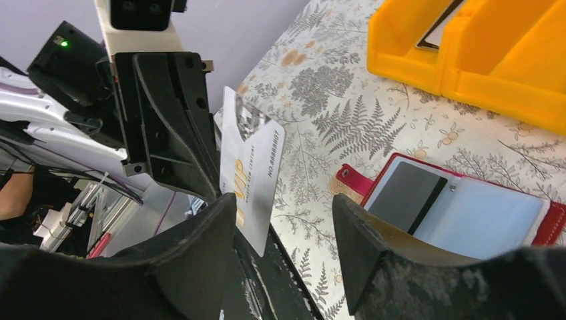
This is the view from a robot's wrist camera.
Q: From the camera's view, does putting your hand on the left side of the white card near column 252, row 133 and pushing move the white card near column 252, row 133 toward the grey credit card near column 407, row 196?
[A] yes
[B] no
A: [A] yes
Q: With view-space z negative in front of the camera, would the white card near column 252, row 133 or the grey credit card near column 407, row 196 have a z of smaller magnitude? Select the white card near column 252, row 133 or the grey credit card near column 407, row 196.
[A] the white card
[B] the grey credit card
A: [A] the white card
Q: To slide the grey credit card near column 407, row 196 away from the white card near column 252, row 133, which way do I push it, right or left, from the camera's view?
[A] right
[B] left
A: [A] right
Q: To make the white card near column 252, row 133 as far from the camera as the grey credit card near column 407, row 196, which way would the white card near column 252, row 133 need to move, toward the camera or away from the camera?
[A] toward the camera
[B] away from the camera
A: [B] away from the camera
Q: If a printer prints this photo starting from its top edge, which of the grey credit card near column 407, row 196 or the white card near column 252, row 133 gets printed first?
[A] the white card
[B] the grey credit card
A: [A] the white card
